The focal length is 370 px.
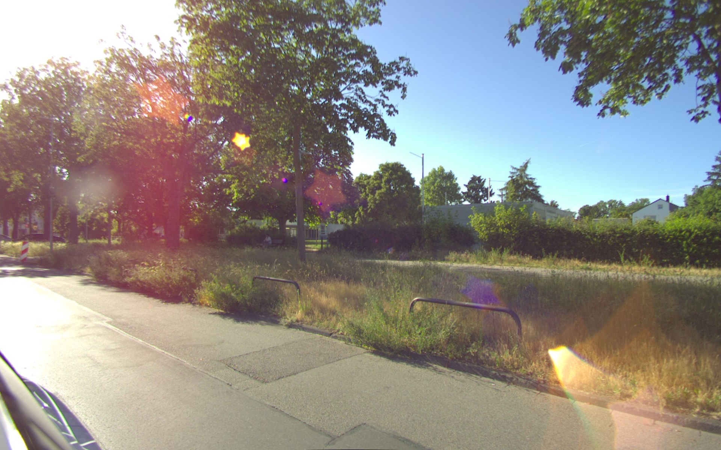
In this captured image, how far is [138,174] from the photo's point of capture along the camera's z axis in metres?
24.2

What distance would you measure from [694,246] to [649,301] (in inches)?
351

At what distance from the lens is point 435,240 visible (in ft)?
58.0

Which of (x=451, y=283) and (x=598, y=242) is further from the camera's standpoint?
(x=598, y=242)

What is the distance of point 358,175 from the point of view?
42.2 meters

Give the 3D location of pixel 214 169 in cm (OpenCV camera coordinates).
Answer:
(-699, -265, 1872)

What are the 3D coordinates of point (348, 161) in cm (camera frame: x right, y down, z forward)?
(-48, -468, 2888)

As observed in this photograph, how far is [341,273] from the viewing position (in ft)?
29.1

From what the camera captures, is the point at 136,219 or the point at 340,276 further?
the point at 136,219

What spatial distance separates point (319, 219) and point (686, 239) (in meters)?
23.8

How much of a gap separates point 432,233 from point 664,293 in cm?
1151

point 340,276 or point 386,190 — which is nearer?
point 340,276

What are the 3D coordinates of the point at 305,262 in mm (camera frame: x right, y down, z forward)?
(-1362, 1029, 10305)

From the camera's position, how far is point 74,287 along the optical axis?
10.6m

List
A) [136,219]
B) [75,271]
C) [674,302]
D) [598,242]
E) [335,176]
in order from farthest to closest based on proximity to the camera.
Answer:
[136,219], [335,176], [75,271], [598,242], [674,302]

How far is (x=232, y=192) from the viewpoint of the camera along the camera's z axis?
82.2 ft

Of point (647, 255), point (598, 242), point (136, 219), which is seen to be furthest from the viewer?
point (136, 219)

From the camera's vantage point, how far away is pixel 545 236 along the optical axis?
48.1ft

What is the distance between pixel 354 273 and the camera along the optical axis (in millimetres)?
10088

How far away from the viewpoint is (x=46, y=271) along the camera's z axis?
15436 mm

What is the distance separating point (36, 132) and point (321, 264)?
27224 millimetres

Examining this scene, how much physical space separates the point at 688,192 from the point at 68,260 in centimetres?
7314

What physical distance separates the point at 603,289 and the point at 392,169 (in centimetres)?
3400
